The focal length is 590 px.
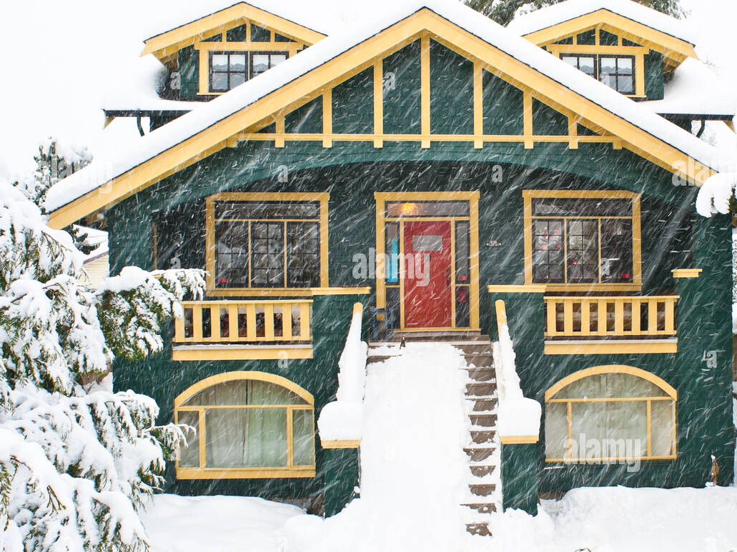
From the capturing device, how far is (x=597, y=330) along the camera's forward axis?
1002 centimetres

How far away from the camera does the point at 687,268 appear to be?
1086cm

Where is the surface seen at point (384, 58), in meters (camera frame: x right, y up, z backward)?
(0.28, 3.64, -9.98)

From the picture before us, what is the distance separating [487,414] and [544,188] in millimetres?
5285

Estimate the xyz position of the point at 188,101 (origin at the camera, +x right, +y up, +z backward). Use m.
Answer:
(-3.89, 3.78, -13.00)

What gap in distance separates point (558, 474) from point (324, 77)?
7608mm

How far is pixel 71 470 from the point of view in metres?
4.16

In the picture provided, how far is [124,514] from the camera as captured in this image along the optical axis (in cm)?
396

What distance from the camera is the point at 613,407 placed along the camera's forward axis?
9.79m

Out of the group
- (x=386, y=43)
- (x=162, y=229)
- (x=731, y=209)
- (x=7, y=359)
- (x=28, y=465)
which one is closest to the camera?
(x=28, y=465)

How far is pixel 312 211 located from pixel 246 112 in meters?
2.88

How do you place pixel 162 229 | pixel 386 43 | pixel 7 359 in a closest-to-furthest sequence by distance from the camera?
pixel 7 359 → pixel 386 43 → pixel 162 229

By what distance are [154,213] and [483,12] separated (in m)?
18.2

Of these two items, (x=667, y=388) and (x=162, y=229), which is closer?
(x=667, y=388)

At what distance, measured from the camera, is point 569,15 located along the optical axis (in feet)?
41.3

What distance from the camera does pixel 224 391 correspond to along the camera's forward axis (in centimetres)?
981

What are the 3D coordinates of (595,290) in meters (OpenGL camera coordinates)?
(4.62, -0.31, -11.76)

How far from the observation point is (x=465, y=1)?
77.4 feet

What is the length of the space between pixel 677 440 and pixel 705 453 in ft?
1.61

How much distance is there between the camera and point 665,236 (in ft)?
38.3

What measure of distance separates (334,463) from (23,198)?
5.23 m

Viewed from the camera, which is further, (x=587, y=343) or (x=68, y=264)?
(x=587, y=343)

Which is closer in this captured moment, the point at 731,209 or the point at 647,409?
the point at 731,209
